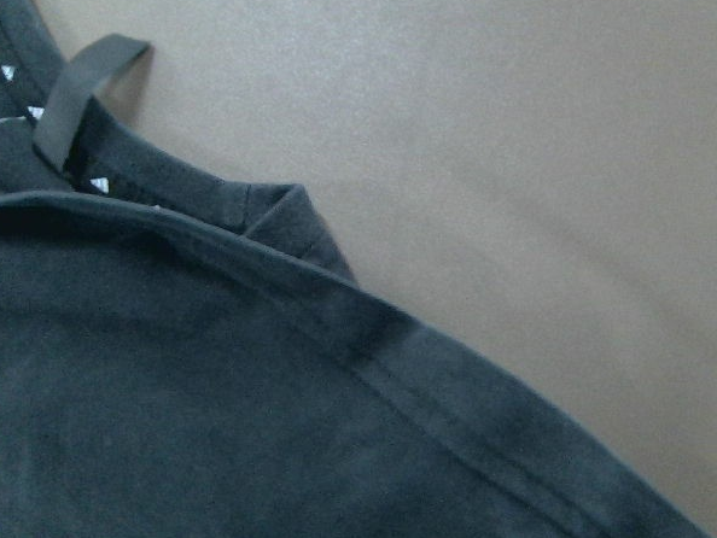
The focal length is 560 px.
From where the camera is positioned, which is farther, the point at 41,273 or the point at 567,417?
the point at 41,273

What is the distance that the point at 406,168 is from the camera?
0.17 metres

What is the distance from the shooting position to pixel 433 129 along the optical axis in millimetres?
169

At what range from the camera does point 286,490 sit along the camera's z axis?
0.542 ft

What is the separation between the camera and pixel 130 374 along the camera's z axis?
0.18 metres

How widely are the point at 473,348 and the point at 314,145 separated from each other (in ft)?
0.26

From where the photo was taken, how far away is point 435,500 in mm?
155

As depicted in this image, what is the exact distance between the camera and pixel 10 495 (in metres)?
0.18

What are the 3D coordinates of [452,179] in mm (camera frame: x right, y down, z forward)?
(28, -27, 166)

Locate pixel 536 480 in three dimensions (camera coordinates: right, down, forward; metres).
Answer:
(0.049, 0.059, 0.155)

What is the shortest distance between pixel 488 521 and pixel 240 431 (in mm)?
76

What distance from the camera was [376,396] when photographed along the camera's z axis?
16.6 centimetres

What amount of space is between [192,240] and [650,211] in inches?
5.37

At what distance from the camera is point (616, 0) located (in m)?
0.16

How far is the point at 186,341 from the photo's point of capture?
0.18m

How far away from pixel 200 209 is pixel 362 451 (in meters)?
0.09

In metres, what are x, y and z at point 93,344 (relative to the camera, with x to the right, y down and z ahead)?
(-0.086, 0.024, 0.183)

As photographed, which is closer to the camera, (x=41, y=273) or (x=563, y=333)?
(x=563, y=333)

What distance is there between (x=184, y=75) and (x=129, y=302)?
0.08 metres
